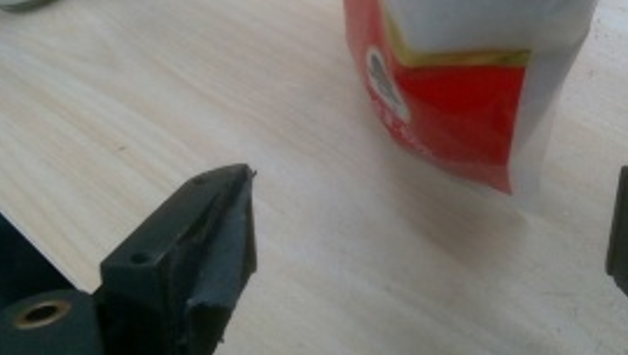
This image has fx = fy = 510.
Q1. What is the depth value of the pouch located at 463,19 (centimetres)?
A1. 9.3 cm from the camera.

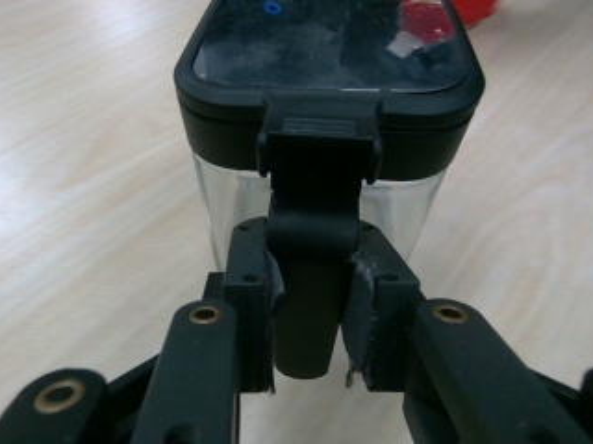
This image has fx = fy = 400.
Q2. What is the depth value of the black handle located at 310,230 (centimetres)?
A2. 8.0 cm from the camera.

